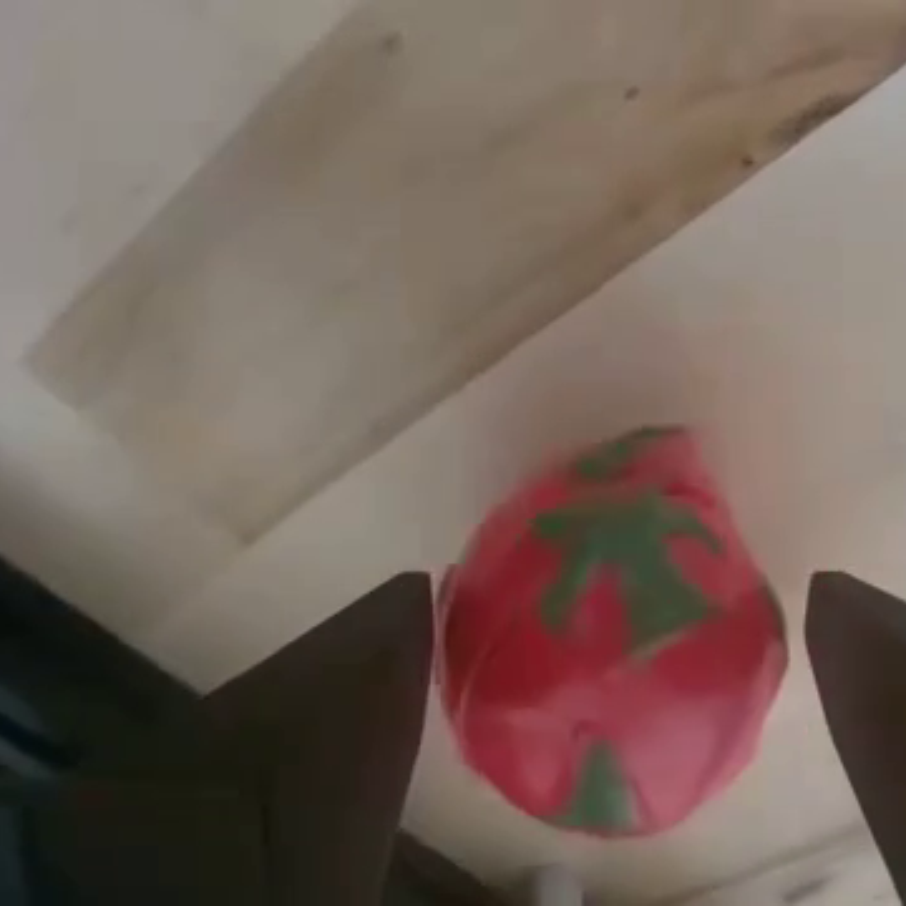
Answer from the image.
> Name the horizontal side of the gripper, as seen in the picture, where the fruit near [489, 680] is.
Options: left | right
left
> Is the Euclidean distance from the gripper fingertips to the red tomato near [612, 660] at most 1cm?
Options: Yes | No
No
